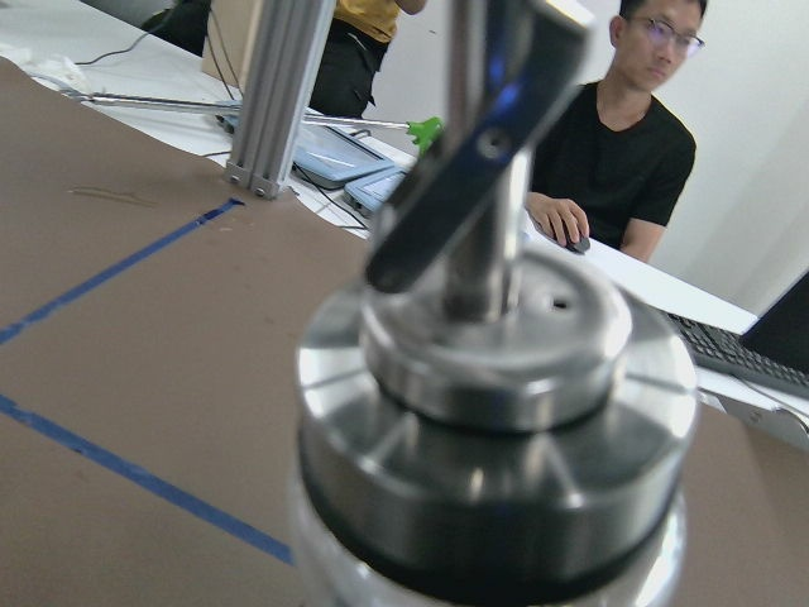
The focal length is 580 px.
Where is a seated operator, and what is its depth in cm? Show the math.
Position in the image: (627, 166)
Edges: (567, 110), (691, 134)
Size in pixels = sqrt((691 - 567)^2 + (134 - 110)^2) = 126 px
True size: about 30.4 cm
Distance from the camera = focal length * true size / size in pixels = 580 * 30.4 / 126 = 139.9 cm
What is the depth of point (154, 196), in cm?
59.2
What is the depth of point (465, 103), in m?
0.107
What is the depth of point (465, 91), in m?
0.106
